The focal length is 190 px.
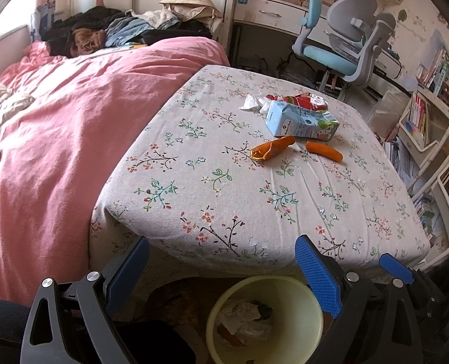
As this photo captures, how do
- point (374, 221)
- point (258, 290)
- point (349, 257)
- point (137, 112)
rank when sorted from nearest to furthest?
point (349, 257) < point (374, 221) < point (137, 112) < point (258, 290)

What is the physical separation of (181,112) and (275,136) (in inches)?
6.02

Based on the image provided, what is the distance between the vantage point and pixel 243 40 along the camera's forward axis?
4.182 feet

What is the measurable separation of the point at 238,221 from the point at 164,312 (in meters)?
0.343

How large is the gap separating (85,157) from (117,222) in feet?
0.299

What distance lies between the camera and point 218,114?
0.294m

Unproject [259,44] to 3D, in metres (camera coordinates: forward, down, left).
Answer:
(1.273, -1.188, -0.306)

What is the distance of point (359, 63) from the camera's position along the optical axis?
0.532m

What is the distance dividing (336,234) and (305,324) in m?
0.265

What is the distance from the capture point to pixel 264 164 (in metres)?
0.231

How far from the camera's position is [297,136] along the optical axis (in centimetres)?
29.0

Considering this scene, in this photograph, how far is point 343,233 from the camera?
17.5 centimetres

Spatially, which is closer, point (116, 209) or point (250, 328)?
point (116, 209)

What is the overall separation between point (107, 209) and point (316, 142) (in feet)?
1.055

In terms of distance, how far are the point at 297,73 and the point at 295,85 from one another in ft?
3.729

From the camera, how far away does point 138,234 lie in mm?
171

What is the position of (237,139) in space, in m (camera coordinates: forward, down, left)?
(0.257, -0.060, -0.018)

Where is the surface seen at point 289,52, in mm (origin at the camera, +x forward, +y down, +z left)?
(1246, -1115, -560)

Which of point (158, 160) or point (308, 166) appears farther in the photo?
point (308, 166)

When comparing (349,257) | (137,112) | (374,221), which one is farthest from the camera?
(137,112)

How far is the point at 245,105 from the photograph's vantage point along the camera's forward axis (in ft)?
1.054

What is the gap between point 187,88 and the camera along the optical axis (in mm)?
345
